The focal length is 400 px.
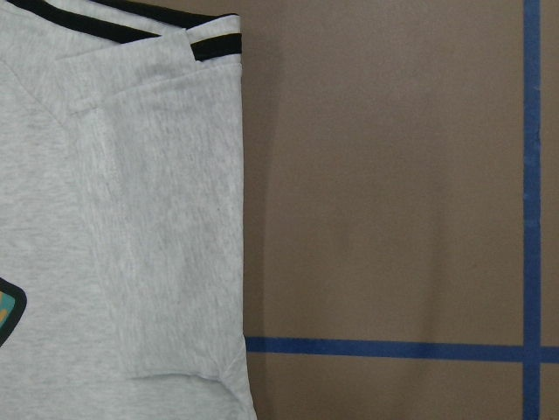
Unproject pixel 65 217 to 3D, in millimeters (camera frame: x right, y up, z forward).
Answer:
(-142, -6, 267)

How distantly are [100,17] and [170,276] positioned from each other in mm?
178

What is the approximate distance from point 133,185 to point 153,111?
49 mm

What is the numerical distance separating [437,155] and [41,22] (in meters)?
0.276

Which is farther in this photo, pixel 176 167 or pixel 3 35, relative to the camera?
pixel 3 35

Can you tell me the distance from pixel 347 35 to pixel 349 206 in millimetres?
110

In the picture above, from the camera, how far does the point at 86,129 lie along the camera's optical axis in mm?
268

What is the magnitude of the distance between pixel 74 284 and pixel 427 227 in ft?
0.751

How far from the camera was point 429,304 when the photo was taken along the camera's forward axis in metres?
0.247

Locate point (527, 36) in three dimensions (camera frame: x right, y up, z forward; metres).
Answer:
(0.154, 0.107, 0.250)

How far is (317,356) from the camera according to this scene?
25.1 centimetres

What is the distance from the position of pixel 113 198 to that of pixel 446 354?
231 millimetres

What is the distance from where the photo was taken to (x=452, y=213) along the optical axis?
248 mm

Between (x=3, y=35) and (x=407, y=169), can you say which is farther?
(x=3, y=35)

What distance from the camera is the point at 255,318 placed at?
0.255 metres

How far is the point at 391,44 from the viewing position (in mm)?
256

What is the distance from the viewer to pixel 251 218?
259mm

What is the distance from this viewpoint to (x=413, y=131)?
0.828ft

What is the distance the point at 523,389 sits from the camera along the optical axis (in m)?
0.241

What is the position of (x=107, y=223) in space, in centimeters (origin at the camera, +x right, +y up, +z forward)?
(-11.2, -1.0, 26.2)

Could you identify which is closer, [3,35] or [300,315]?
[300,315]
